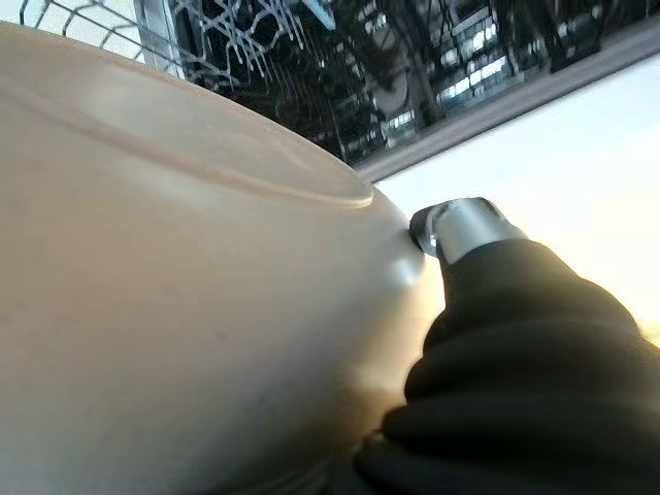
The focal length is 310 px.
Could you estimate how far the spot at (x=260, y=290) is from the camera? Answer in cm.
Approximately 7 centimetres.
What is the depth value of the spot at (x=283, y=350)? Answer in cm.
About 7 centimetres from the camera.
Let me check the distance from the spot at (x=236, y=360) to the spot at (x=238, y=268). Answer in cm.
They're about 2 centimetres apart.
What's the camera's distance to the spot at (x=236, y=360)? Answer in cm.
Maybe 6 centimetres.
